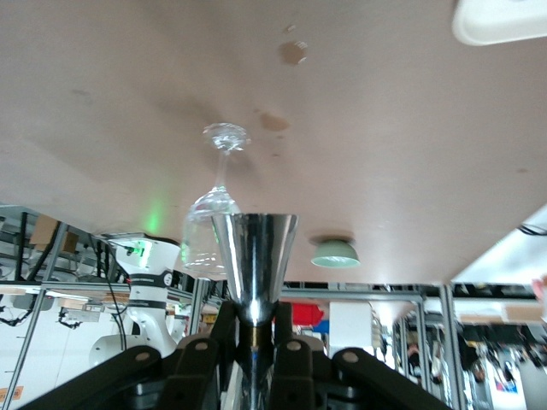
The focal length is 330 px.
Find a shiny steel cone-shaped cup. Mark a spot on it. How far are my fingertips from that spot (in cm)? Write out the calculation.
Where the fingertips would meet: at (255, 333), depth ≈ 16.4 cm
Shiny steel cone-shaped cup: at (255, 241), depth ≈ 13.6 cm
Forward = object depth - fingertip depth = 13.6 - 16.4 = -2.8 cm
Right of the fingertips ≈ 0.2 cm
Down from the fingertips ≈ -4.9 cm
Straight-line distance = sqrt(forward^2 + right^2 + down^2) = sqrt((-2.8)^2 + 0.2^2 + (-4.9)^2) = 5.6 cm
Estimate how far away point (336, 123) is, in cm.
44.1
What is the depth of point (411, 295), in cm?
202.0
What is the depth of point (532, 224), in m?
0.73
